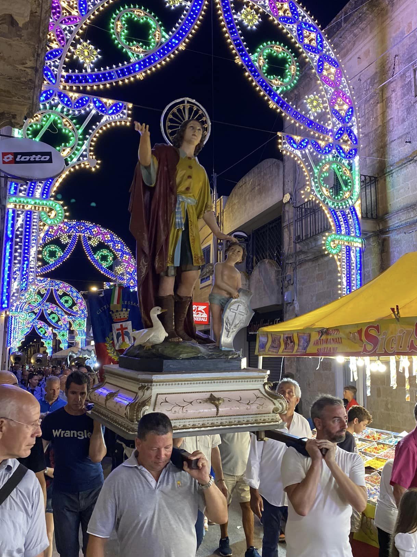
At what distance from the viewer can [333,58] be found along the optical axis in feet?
27.9

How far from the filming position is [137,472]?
2.33 meters

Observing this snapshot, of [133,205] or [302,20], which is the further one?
[302,20]

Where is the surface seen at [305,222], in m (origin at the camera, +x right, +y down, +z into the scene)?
(2.76, -1.61, 13.14)

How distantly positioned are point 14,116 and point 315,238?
24.3 feet

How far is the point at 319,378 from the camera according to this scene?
1191cm

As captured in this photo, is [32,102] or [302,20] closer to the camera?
[32,102]

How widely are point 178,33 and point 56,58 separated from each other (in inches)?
72.2

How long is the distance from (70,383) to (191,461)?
2142 mm

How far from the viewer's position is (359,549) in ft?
16.3

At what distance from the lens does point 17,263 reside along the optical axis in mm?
7970

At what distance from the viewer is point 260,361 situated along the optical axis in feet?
25.2

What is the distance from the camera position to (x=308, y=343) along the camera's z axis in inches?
252

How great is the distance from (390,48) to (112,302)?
8409 millimetres

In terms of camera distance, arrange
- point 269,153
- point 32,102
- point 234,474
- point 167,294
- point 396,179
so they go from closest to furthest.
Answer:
point 167,294 < point 234,474 < point 32,102 < point 396,179 < point 269,153

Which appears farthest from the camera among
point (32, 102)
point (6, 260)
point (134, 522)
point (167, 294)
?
point (6, 260)

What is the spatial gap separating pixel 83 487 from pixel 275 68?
23.3ft

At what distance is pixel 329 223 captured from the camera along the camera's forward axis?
11.1m

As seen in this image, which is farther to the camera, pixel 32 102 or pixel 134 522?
pixel 32 102

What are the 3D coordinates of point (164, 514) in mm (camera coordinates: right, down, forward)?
(-218, 1160, 2261)

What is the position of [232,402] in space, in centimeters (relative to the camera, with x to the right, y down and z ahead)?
(13, 68, 253)

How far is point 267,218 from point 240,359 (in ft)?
47.4

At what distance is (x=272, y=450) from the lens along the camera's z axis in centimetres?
449
